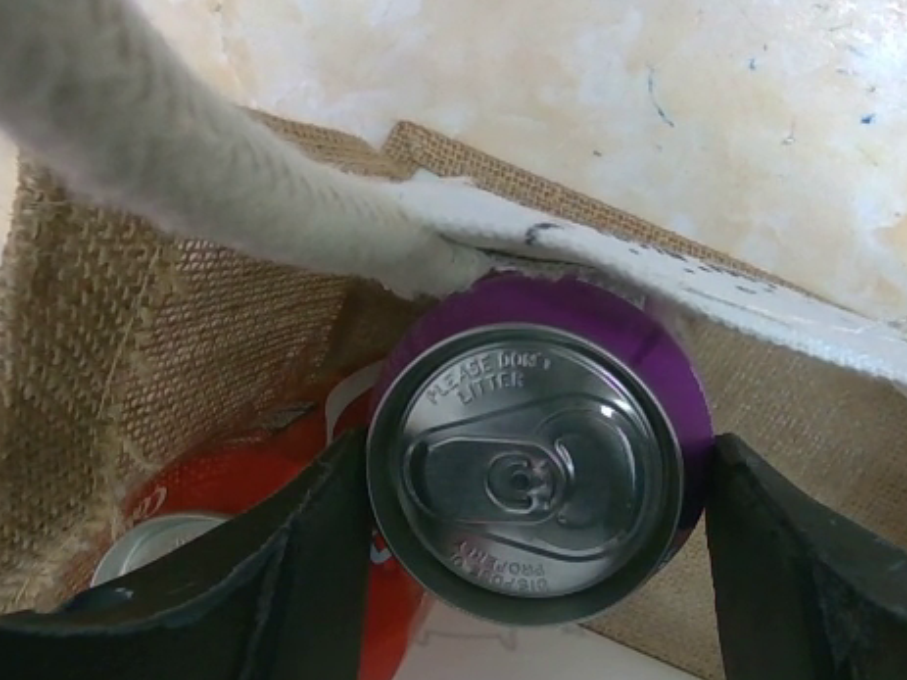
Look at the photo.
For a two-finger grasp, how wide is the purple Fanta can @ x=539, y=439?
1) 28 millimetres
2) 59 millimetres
2
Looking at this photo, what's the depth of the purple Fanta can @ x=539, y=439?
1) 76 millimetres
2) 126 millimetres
2
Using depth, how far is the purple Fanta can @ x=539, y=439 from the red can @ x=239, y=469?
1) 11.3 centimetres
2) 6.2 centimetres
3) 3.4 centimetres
2
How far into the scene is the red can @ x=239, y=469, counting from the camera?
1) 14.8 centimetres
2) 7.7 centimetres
1
